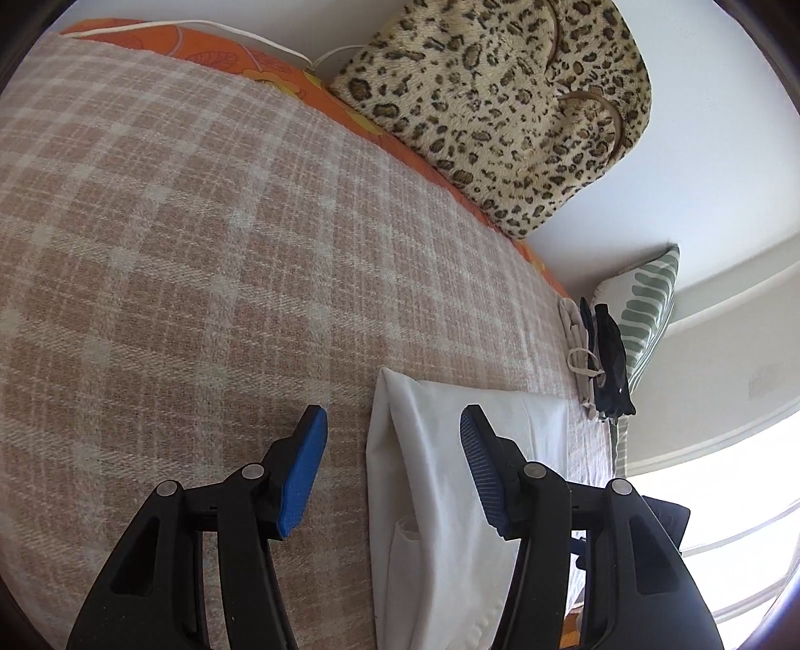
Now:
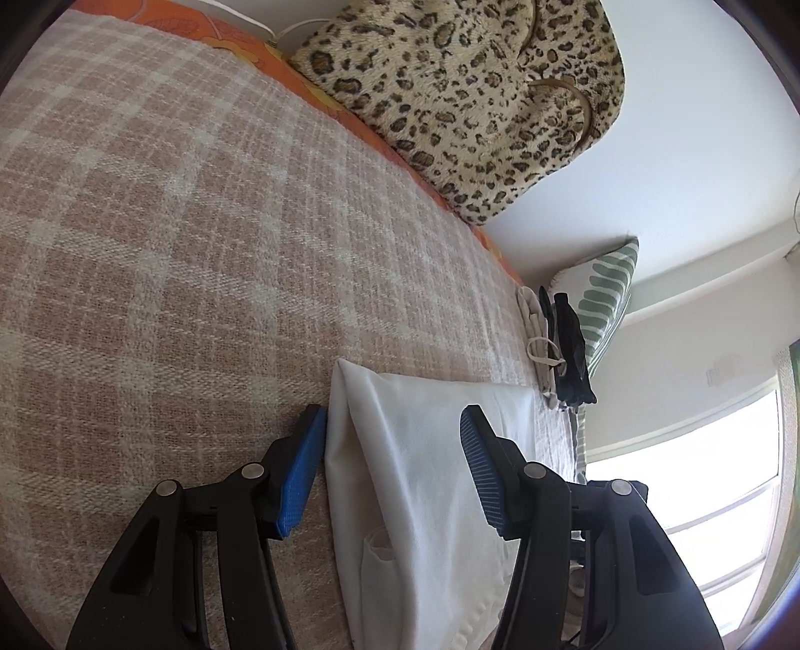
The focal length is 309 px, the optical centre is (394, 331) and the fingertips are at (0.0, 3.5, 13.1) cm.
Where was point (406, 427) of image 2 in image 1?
[437, 427]
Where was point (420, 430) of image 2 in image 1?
[451, 431]
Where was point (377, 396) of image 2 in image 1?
[414, 399]
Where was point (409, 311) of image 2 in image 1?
[449, 325]
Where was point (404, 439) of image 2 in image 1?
[436, 438]
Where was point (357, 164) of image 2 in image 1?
[400, 188]
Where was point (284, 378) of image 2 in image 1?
[335, 382]
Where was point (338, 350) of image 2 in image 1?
[383, 360]
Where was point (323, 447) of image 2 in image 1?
[363, 442]
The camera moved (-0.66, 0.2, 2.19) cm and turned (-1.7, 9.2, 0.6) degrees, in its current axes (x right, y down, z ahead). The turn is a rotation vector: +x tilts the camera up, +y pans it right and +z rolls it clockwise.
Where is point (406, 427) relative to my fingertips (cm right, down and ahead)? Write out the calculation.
In image 1: (437, 427)
Lens distortion: too large to triangulate
Depth by eye ≈ 12.9 cm
Right of the camera = (x − centre x) × depth / focal length = (406 − 394) × 12.9 / 309 = 0.5 cm
Down from the camera = (y − centre y) × depth / focal length = (427 − 331) × 12.9 / 309 = 4.0 cm
Offset = (right, down, depth) − fingertips = (0.5, 4.0, 12.9) − (0.0, 3.5, 13.1) = (0.5, 0.5, -0.2) cm
If I closed now, would that point be between the fingertips? yes
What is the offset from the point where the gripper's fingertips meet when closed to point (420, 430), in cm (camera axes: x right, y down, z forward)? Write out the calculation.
In image 1: (451, 431)
Lens distortion: too large to triangulate
Depth by eye ≈ 13.5 cm
Right of the camera ≈ 1.2 cm
Down from the camera ≈ 4.5 cm
Offset = (right, down, depth) − fingertips = (1.2, 4.5, 13.5) − (0.0, 3.5, 13.1) = (1.2, 1.0, 0.4) cm
If I closed now, would that point be between the fingertips? maybe
